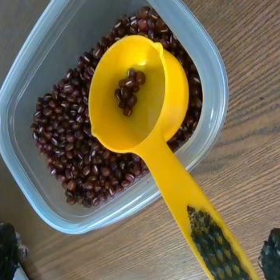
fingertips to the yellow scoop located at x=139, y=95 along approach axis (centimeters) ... 9.9
